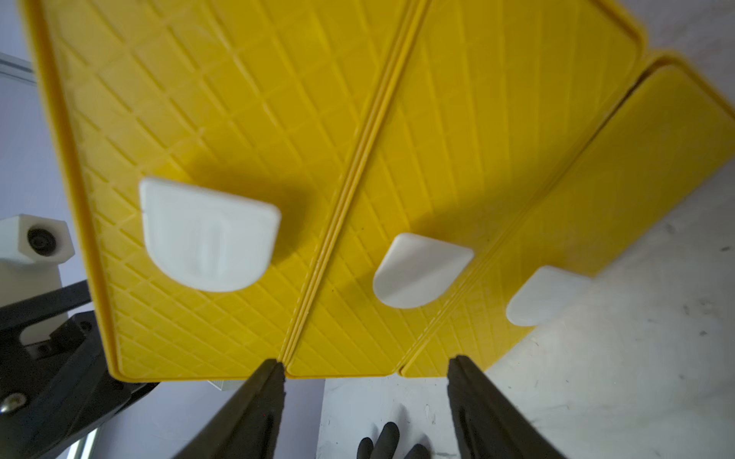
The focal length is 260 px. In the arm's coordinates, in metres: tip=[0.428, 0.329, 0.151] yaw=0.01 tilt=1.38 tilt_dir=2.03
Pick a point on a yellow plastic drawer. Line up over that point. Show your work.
Yellow plastic drawer: at (664, 140)
Where the gripper would land: (591, 388)
Offset right in the picture ~ 0.086 m
Offset up in the picture ~ 0.065 m
Picture right, in the arm's axes = (cos(yaw), sin(yaw)) = (cos(0.01), sin(0.01)) = (1.000, 0.010)
Picture up, in the arm's axes = (-sin(yaw), cos(yaw)) = (-0.010, 1.000)
Move = offset right * picture right + offset up * picture up = 0.086 * (1.000, 0.010) + 0.065 * (-0.010, 1.000) = (0.085, 0.066) m
Goal = tip + move = (0.428, 0.329) + (0.085, 0.066) = (0.513, 0.395) m
Distance to move = sqrt(0.085**2 + 0.066**2) = 0.108 m
Already lined up (within 0.02 m)? 0.108 >= 0.02, so no
